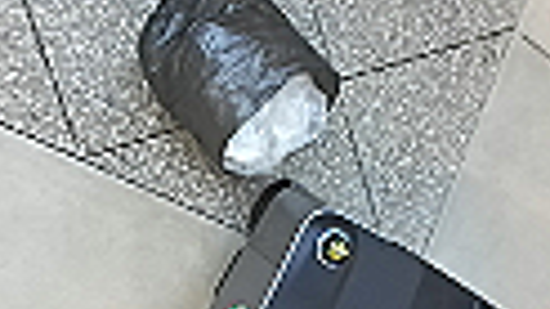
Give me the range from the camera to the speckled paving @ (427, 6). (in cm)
96
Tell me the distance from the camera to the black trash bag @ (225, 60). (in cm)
65
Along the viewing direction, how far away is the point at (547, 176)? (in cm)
107
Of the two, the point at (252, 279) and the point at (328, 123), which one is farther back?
point at (328, 123)
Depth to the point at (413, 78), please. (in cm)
95
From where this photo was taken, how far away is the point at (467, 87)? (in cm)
100
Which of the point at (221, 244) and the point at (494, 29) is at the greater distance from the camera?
point at (494, 29)
